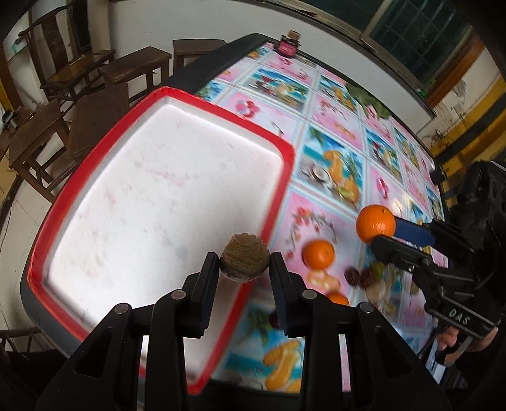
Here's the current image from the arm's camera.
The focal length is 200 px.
In image terms, the vertical direction the round brown rough-skinned fruit at (245, 260) must move to reach the red-rimmed white tray at (278, 193) is up.
the round brown rough-skinned fruit at (245, 260) is the destination; in depth from the camera, the red-rimmed white tray at (278, 193) goes closer
